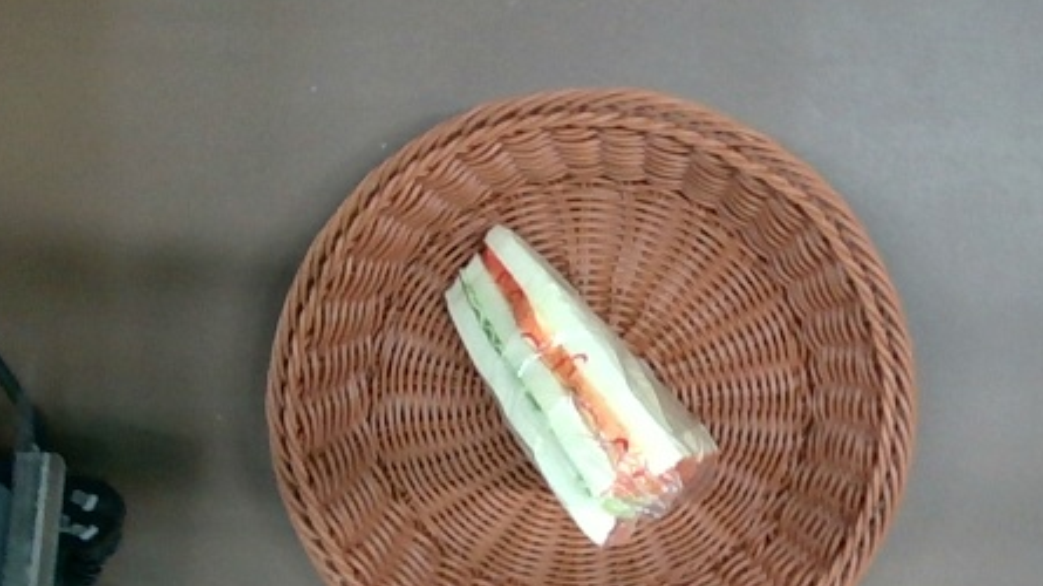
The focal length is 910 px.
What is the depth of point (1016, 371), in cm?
46.5
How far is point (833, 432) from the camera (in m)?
0.444
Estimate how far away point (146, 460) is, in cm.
47.7
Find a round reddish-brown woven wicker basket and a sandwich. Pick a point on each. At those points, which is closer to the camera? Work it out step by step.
Round reddish-brown woven wicker basket: pixel (805, 559), depth ≈ 44.1 cm
Sandwich: pixel (575, 387), depth ≈ 36.3 cm
Depths: 36.3 < 44.1
Closer: sandwich
